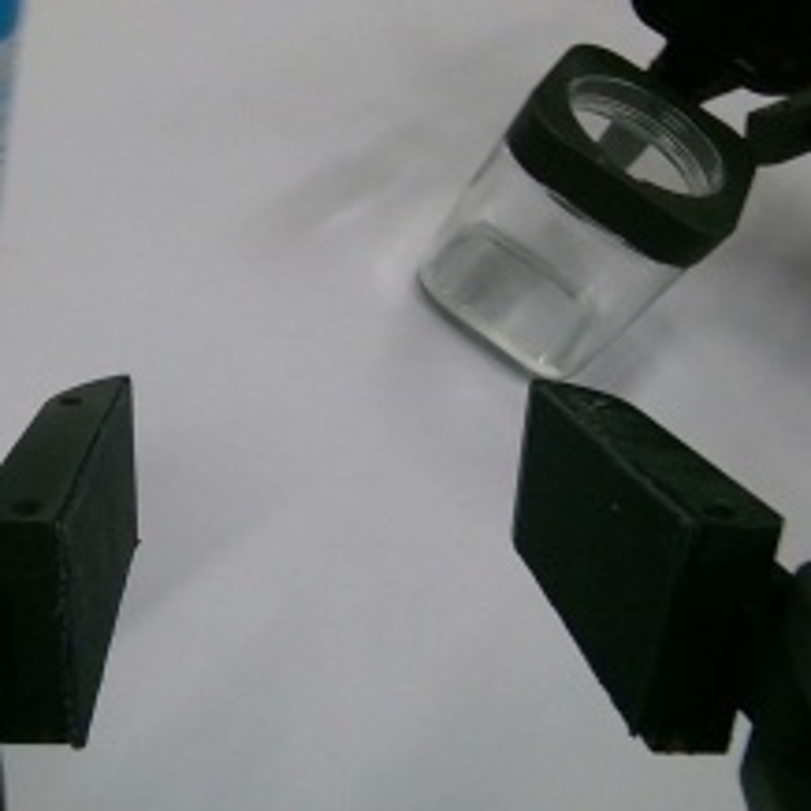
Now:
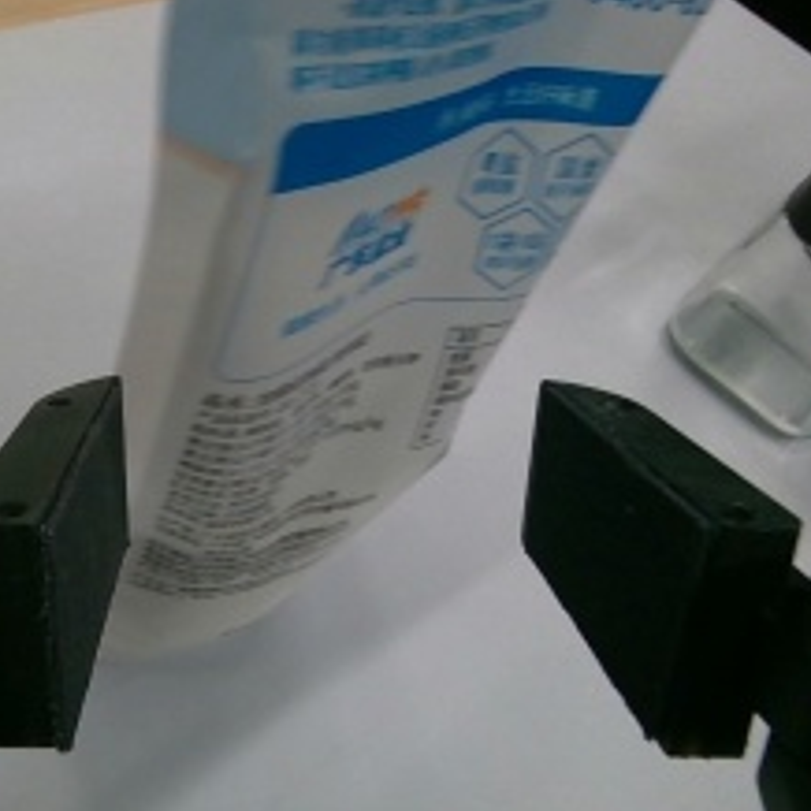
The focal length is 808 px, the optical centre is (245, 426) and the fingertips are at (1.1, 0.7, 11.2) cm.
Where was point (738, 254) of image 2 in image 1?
[475, 188]
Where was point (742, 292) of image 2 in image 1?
[500, 223]
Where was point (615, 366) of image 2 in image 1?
[360, 325]
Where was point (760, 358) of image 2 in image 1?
[522, 296]
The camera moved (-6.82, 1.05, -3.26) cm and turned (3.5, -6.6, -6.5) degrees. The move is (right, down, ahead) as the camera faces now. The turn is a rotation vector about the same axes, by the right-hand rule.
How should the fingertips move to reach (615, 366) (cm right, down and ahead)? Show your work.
In image 1: (360, 325)
Lens distortion: small
With the camera's turn undone = (360, 325) rotated by (-3.5, 6.6, 6.5) degrees = (464, 392)
Shift in x = 464 - 615 = -151 px
Pixels from centre = 464 - 245 = 219 px
Depth = (focal length * move right - pixels from centre * move ahead) / shift = (808 * (-6.82) - 219 * (-3.26)) / (-151) = (-5510.56 - (-713.94)) / (-151) = -4796.62 / (-151) = 31.8 cm
Right of the camera = (x - centre x) * depth / focal length = (615 - 245) * 31.8 / 808 = 14.6 cm
Down from the camera = (y - centre y) * depth / focal length = (366 - 426) * 31.8 / 808 = -2.4 cm
Offset = (right, down, depth) - fingertips = (14.6, -2.4, 31.8) - (1.1, 0.7, 11.2) = (13.5, -3.1, 20.6) cm
Would closing now pinch that exact spot? no
